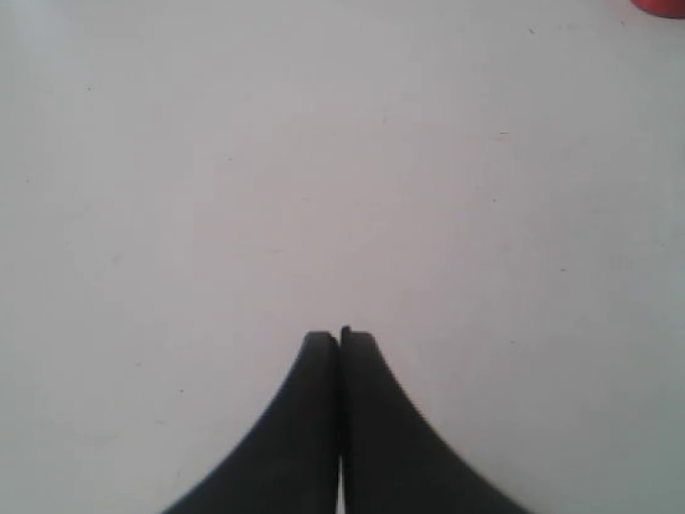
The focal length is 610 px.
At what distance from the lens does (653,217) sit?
1.010 ft

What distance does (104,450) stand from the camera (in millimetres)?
241

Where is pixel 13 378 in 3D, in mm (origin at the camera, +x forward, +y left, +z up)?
(260, 138, -51)

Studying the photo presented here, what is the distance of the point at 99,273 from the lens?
0.296 metres

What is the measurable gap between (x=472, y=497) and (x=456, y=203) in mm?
260

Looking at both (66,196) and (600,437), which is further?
(66,196)

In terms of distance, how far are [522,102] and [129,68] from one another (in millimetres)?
259

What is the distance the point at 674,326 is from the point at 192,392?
0.204 meters

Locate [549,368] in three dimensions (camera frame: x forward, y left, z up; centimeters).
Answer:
(25.4, -8.4, -4.5)

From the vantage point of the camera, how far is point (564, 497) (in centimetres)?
22.6

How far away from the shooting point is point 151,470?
23.6 cm

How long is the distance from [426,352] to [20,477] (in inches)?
6.50

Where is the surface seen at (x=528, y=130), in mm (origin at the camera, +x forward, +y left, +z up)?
(354, -108, 74)

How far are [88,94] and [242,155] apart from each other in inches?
4.85

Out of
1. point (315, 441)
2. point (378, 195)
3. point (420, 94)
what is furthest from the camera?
point (420, 94)

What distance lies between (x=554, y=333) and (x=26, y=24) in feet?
1.391

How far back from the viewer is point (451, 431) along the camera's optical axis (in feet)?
0.790

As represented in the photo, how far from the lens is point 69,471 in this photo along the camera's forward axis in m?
0.238

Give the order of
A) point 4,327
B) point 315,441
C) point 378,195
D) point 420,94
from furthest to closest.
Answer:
point 420,94, point 378,195, point 4,327, point 315,441

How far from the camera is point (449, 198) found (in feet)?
1.052

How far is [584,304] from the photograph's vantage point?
27.5cm

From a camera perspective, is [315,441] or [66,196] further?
[66,196]

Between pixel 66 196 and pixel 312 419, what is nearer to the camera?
pixel 312 419
